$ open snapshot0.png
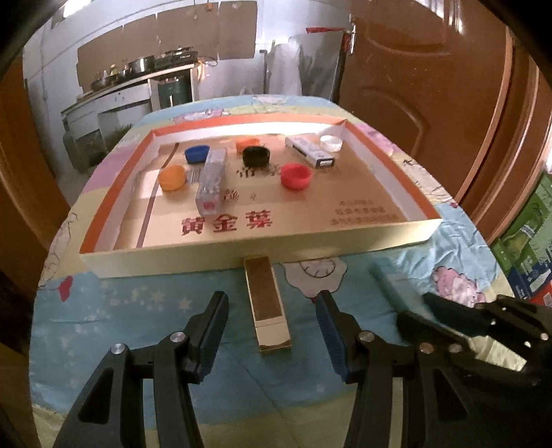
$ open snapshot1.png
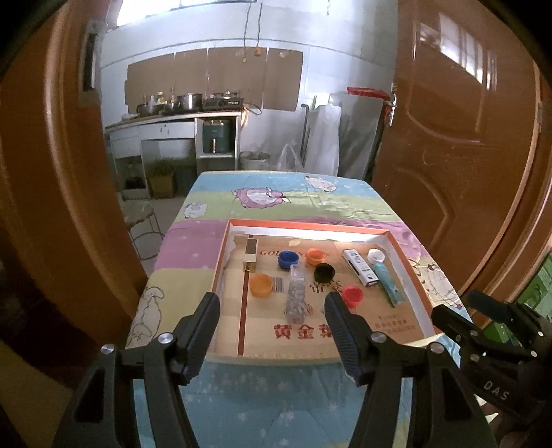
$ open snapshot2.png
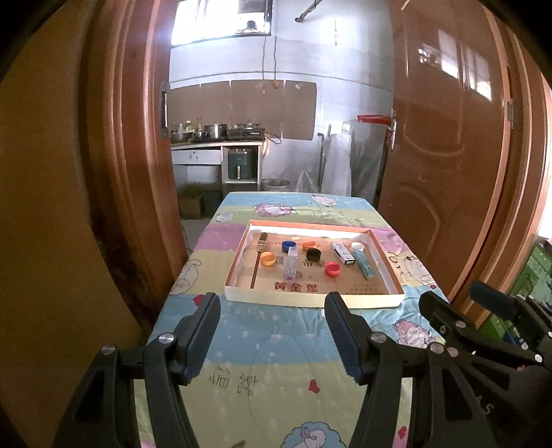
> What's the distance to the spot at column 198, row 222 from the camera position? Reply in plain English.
194.1 cm, roughly.
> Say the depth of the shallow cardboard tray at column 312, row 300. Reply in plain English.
The camera is 31.2 cm from the shallow cardboard tray at column 312, row 300.
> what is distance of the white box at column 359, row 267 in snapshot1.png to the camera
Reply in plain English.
Around 30.5 cm.
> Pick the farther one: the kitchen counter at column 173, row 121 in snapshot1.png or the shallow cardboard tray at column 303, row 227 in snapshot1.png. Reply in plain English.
The more distant is the kitchen counter.
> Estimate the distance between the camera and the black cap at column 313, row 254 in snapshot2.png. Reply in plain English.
About 42.0 cm.
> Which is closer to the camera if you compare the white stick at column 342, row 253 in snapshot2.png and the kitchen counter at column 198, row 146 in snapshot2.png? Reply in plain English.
The nearer one is the white stick.
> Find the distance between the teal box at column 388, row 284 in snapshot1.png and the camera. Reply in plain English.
Around 28.3 cm.
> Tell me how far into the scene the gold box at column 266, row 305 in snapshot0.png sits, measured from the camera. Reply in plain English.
It's about 11.4 cm away.
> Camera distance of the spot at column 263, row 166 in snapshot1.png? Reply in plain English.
I'd say 173.2 cm.
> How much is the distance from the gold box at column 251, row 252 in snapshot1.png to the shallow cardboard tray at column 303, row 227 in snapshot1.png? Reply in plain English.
Estimated: 10.8 cm.
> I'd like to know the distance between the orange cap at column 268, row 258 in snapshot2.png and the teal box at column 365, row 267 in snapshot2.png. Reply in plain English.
Roughly 19.3 cm in a straight line.
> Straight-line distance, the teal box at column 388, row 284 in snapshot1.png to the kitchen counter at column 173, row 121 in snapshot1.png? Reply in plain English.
170.8 cm or so.
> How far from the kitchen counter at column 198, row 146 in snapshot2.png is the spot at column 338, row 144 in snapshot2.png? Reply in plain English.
My estimate is 114.0 cm.
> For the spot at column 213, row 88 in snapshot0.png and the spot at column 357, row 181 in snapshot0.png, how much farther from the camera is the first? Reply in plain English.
The gap is 129.9 cm.
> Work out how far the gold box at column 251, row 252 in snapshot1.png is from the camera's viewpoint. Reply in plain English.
Approximately 30.3 cm.
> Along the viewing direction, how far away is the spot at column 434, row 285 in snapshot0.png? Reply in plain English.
Maybe 13.9 cm.
